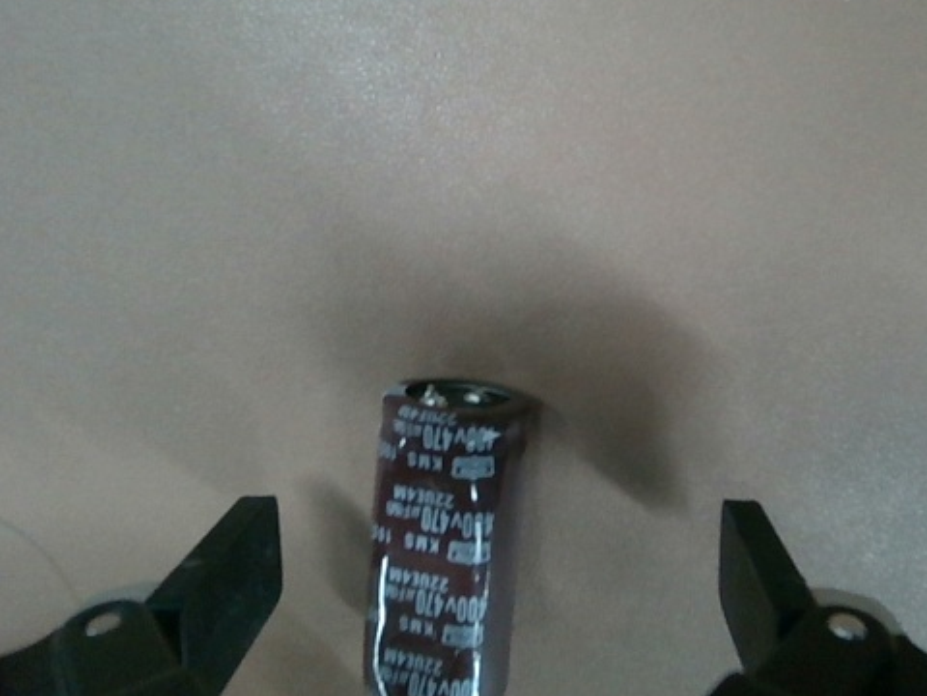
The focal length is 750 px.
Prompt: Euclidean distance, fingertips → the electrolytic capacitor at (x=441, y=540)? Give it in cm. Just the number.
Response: 2.6

